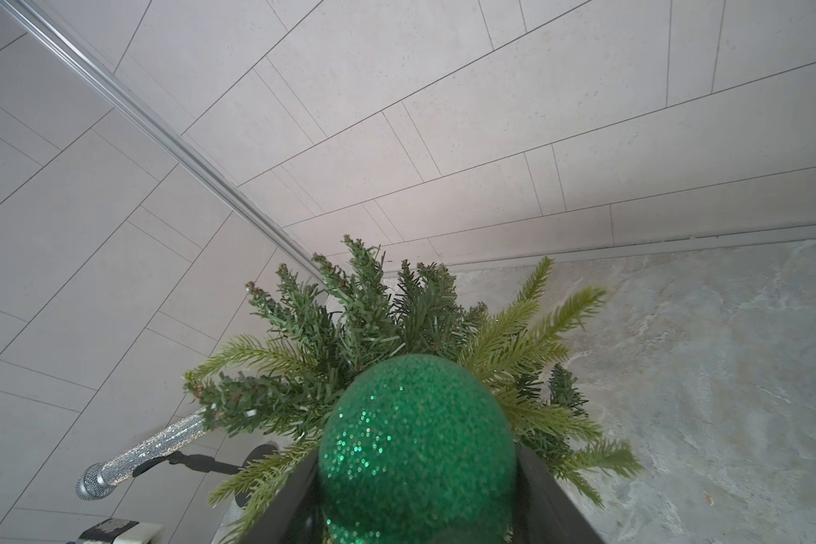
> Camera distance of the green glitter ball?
I'd say 7.0 cm.
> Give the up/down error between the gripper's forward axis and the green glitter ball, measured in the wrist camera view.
Approximately 2.4 cm up.
